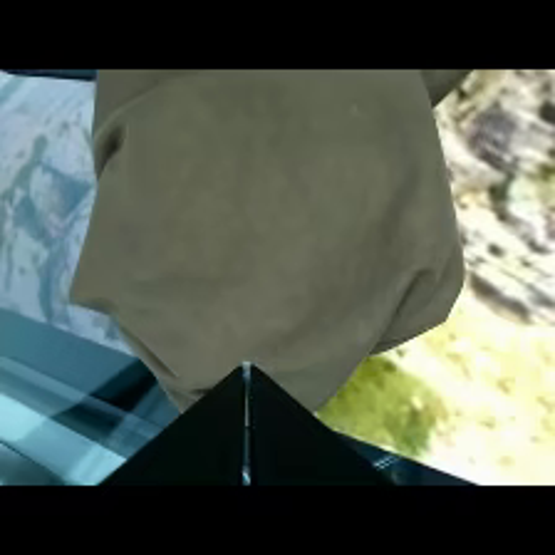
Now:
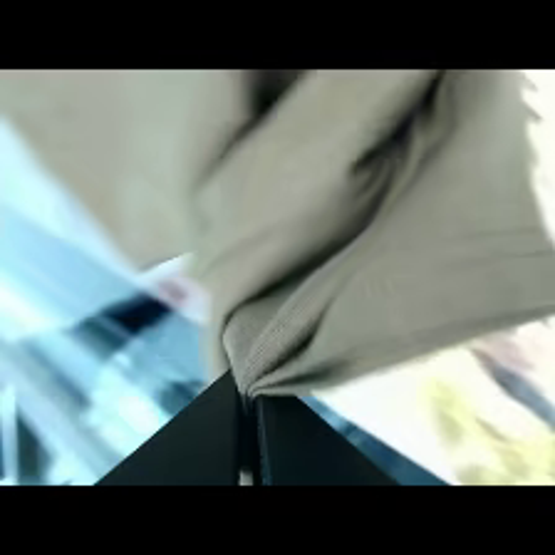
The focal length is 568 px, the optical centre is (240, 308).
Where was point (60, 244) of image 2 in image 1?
[28, 323]
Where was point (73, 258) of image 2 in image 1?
[42, 336]
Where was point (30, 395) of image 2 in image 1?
out of view
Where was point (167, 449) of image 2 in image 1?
on the gripper
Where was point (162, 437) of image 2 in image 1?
on the gripper
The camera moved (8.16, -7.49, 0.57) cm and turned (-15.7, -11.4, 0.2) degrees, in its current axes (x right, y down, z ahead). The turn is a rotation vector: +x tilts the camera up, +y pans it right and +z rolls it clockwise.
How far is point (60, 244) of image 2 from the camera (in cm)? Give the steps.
Match in image 1: (28, 323)
Lens distortion: small
With the camera's turn undone = (28, 323) rotated by (15.7, 11.4, -0.2) degrees = (145, 168)
Parallax in x = 145 − 60 = 85 px
Pixels from centre = 145 − 240 = -95 px
Depth = (focal length × move right − pixels from centre × move ahead) / parallax = (568 × 8.16 − (-95) × 0.57) / 85 = (4634.88 − (-54.15)) / 85 = 4689.03 / 85 = 55.2 cm
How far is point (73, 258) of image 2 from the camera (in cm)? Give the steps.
Match in image 1: (42, 336)
Lens distortion: small
With the camera's turn undone = (42, 336) rotated by (15.7, 11.4, -0.2) degrees = (159, 181)
Parallax in x = 159 − 73 = 86 px
Pixels from centre = 159 − 240 = -81 px
Depth = (focal length × move right − pixels from centre × move ahead) / parallax = (568 × 8.16 − (-81) × 0.57) / 86 = (4634.88 − (-46.17)) / 86 = 4681.05 / 86 = 54.4 cm
